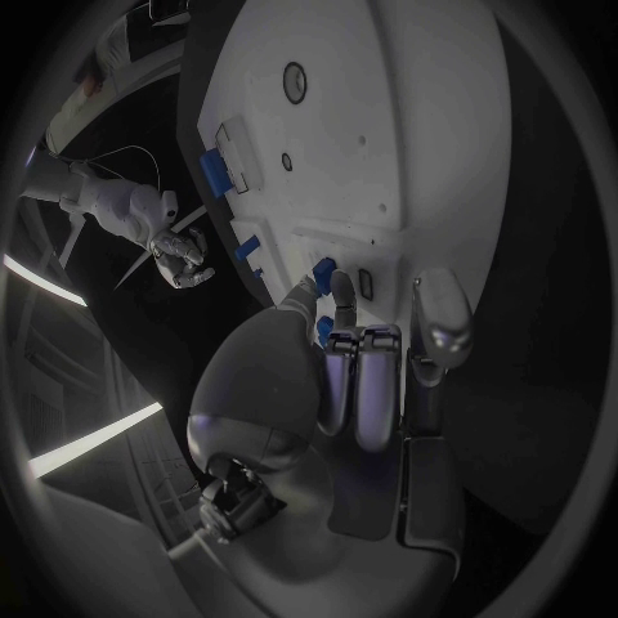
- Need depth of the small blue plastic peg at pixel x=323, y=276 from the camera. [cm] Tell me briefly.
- I'd say 14.4 cm.
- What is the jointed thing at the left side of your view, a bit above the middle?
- It's a robotic arm with a hand at its end.
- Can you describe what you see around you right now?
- My metallic robot hand is in the foreground, reaching toward a large pale panel with holes and several blue pieces on it. Another robotic arm and hand is off to the left against a dark background. The view is dim and rounded, with bright strips of light at the lower left.
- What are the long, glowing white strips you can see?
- They look like bright strips of light.
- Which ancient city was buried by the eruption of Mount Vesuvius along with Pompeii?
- Herculaneum was also buried by the eruption of Mount Vesuvius in AD 79.
